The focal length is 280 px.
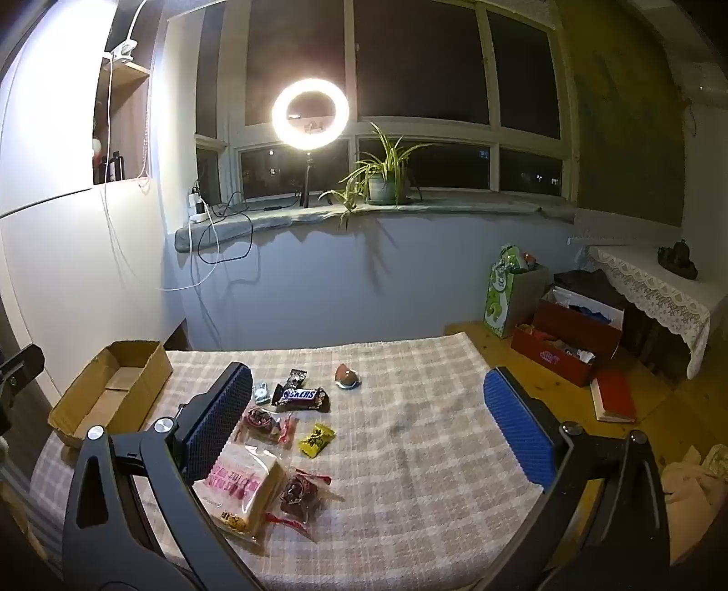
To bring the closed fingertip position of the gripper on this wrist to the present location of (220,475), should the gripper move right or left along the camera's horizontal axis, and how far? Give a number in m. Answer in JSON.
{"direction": "left", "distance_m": 0.159}

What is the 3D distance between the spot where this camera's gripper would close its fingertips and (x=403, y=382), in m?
0.317

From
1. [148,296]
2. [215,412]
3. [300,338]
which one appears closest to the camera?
[215,412]

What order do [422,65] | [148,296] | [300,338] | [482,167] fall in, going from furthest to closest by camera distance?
[482,167] > [422,65] > [300,338] > [148,296]

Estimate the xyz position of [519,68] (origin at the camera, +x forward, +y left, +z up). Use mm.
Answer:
(1274, -1068, 1517)

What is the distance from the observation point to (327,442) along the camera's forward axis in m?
0.316

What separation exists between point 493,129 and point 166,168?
177.3cm

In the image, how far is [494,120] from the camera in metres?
1.431

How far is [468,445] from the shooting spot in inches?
11.61

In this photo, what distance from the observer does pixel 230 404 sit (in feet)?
0.290

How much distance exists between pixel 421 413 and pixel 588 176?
211.4 cm

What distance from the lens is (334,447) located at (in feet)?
1.013

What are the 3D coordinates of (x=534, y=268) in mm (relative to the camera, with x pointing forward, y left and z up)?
(854, -592, 63)

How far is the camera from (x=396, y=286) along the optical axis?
93.8cm

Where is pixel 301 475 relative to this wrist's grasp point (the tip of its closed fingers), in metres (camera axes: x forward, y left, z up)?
(0.111, 0.068, -0.161)

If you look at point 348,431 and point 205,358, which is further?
point 205,358

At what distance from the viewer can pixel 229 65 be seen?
110.6 centimetres

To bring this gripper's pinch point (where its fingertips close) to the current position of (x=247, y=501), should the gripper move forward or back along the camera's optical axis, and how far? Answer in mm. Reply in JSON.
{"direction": "forward", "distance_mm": 72}

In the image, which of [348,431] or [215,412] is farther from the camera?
[348,431]

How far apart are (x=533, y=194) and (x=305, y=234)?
5.372ft

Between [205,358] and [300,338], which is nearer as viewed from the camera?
[205,358]

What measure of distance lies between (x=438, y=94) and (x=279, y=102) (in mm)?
1068

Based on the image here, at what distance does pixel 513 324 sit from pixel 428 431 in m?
0.721

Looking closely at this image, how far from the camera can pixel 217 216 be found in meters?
0.969

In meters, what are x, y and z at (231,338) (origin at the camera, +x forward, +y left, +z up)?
(0.951, 0.499, -0.191)

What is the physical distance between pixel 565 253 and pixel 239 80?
1.907 meters

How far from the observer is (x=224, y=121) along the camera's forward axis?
4.075 feet
